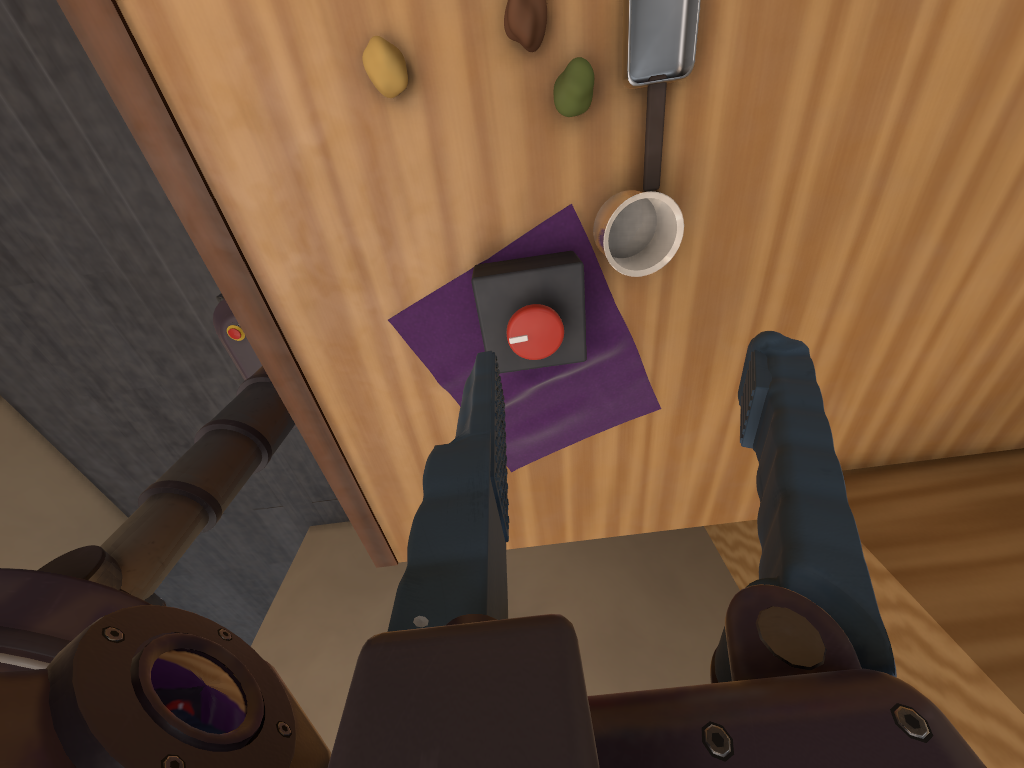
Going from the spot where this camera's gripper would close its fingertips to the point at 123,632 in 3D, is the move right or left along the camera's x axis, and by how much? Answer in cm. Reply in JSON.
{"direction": "left", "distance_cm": 5.8}

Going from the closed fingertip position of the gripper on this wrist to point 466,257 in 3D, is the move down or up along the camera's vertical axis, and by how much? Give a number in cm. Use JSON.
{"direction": "up", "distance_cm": 13.3}

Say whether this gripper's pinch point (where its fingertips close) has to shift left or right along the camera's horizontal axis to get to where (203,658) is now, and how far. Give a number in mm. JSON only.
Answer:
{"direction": "left", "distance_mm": 52}

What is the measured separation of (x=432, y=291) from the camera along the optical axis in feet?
1.370

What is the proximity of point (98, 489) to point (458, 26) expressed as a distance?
2.332 m

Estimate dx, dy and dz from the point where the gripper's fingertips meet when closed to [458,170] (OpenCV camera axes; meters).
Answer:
(-0.045, -0.202, 0.153)

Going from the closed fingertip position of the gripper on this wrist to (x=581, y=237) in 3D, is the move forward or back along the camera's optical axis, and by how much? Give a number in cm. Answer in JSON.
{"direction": "forward", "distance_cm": 18.9}

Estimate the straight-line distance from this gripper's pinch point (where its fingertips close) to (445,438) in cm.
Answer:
34.8

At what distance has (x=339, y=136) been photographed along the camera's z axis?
339 mm

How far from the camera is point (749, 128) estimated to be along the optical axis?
1.143 feet

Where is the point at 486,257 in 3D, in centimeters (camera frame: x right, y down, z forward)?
(-2.7, -13.6, 40.1)

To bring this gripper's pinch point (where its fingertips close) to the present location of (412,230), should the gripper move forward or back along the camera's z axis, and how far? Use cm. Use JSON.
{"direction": "forward", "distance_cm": 18.0}

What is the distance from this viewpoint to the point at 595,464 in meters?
0.569

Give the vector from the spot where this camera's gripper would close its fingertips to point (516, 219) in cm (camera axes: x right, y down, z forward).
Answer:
(1.1, -16.6, 17.8)

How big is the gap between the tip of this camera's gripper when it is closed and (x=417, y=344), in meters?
0.272

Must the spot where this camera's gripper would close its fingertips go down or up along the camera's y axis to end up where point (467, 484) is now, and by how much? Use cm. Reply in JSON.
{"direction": "down", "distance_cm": 3.4}

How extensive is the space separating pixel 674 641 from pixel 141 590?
136.1 cm

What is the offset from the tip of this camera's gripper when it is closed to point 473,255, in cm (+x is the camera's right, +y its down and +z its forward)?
(-3.5, -13.5, 19.5)

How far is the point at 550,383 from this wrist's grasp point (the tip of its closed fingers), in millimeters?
288

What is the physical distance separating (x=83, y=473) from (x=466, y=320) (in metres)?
2.149
